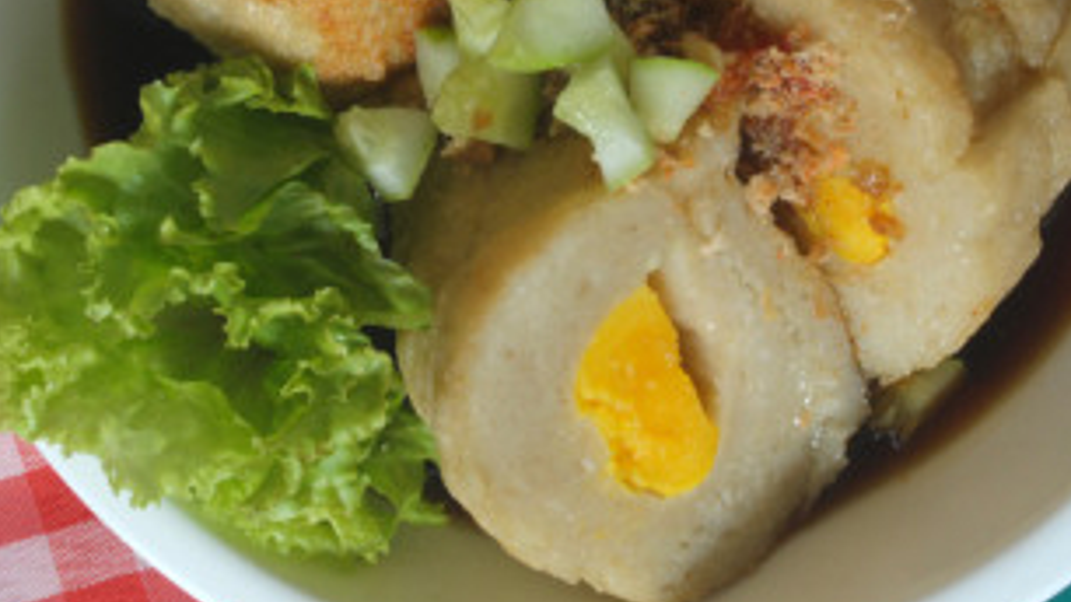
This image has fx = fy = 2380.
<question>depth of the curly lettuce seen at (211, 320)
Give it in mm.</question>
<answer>292</answer>
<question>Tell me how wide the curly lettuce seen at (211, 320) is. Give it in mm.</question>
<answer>60</answer>
